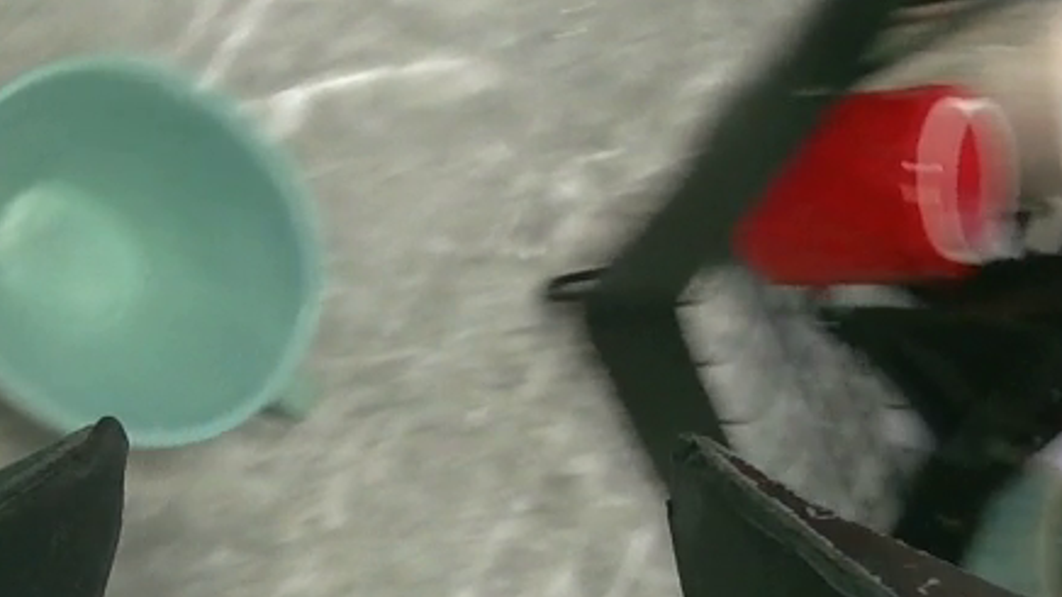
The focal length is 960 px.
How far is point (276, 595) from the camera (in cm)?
31.6
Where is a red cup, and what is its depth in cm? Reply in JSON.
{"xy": [900, 188], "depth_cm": 37.8}
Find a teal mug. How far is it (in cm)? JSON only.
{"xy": [125, 247], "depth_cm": 27.8}
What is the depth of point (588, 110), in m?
0.41
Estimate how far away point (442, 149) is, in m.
0.36
